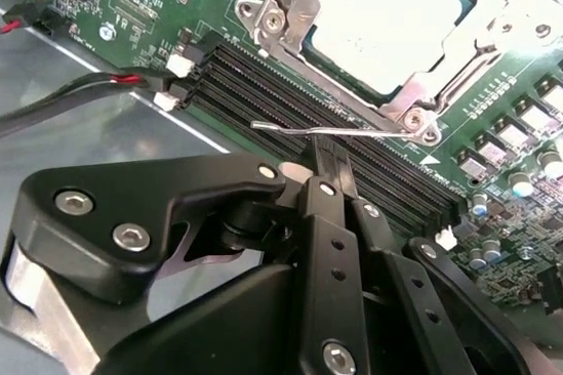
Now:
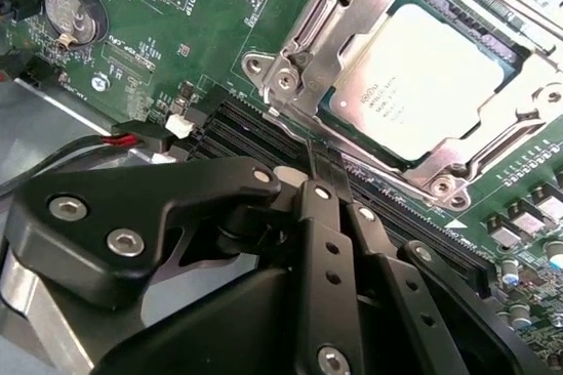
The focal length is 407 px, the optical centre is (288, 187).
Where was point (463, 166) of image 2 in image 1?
[432, 100]
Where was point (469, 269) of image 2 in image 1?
[442, 204]
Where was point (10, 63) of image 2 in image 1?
[27, 10]
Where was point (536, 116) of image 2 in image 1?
[494, 48]
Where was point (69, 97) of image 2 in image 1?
[78, 48]
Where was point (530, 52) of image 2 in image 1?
out of view
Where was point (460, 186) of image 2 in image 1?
[431, 120]
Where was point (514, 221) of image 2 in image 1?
[479, 151]
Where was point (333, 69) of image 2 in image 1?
[314, 7]
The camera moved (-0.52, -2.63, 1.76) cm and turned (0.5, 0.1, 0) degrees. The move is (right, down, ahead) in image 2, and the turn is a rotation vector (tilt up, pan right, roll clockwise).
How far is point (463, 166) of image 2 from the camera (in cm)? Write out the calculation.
Match in image 1: (432, 100)
Lens distortion: small
Corrected for the turn = (432, 100) rotated by (-0.5, -0.1, 0) degrees = (431, 104)
Disparity in y = 104 − 166 = -62 px
Pixels from centre = 104 − 187 = -83 px
Depth = (focal length × move down − pixels from centre × move ahead) ÷ disparity = (407 × (-2.63) − (-83) × 1.76) ÷ (-62) = (-1070.41 − (-146.08)) ÷ (-62) = -924.33 ÷ (-62) = 14.9 cm
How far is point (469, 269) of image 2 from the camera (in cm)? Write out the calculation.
Match in image 1: (442, 204)
Lens distortion: small
Corrected for the turn = (442, 204) rotated by (-0.5, -0.1, 0) degrees = (441, 208)
Disparity in y = 208 − 269 = -61 px
Pixels from centre = 208 − 187 = 21 px
Depth = (focal length × move down − pixels from centre × move ahead) ÷ disparity = (407 × (-2.63) − 21 × 1.76) ÷ (-61) = (-1070.41 − 36.96) ÷ (-61) = -1107.37 ÷ (-61) = 18.2 cm
